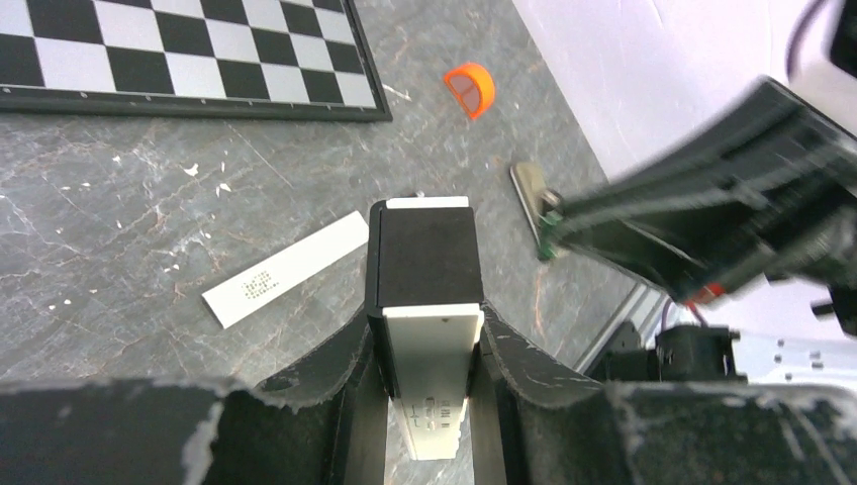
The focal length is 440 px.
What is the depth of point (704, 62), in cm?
62.2
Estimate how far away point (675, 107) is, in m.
0.665
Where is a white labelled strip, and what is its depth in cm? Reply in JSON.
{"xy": [263, 282], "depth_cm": 32.7}
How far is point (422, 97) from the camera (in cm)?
50.8
